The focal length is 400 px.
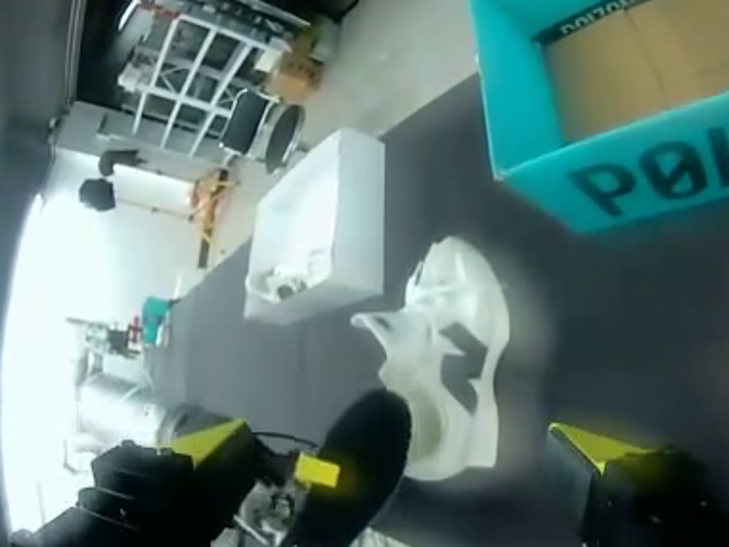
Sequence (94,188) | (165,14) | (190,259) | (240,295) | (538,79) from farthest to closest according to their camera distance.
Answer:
(190,259) → (94,188) → (165,14) → (240,295) → (538,79)

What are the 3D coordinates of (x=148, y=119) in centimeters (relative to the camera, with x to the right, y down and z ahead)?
(-289.7, -202.4, 453.4)

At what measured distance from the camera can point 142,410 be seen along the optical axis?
1.344ft

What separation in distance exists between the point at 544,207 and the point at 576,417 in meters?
0.21

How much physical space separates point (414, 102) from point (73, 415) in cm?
224.4

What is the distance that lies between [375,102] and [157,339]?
221.7cm

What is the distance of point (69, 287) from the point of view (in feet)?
12.41

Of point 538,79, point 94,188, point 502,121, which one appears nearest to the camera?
point 502,121

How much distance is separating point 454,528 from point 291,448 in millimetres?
468

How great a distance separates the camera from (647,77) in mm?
325

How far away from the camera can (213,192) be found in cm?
485.5

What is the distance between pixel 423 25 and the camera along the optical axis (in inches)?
84.72

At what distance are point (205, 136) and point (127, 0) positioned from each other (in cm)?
226.7

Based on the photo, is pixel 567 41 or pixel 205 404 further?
pixel 205 404

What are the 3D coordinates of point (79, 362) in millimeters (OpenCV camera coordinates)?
(-1256, 370, 1415)

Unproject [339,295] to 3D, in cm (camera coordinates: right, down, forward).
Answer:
(-4.2, 3.6, 67.5)

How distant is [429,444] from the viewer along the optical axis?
40.2cm

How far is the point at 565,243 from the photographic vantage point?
0.40 m

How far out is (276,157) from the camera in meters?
1.94

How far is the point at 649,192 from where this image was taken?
27.5cm

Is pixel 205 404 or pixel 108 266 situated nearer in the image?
pixel 205 404

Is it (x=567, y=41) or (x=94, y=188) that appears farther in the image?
(x=94, y=188)

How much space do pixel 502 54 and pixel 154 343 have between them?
304.4 cm
